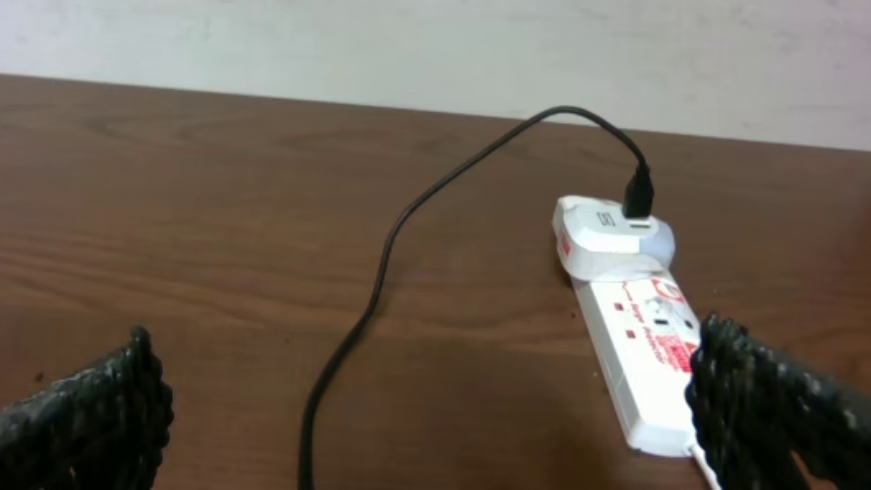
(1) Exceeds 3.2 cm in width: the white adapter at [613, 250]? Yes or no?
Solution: yes
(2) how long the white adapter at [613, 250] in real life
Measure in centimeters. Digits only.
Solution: 15.4
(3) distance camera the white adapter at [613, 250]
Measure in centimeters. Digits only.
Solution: 32.4
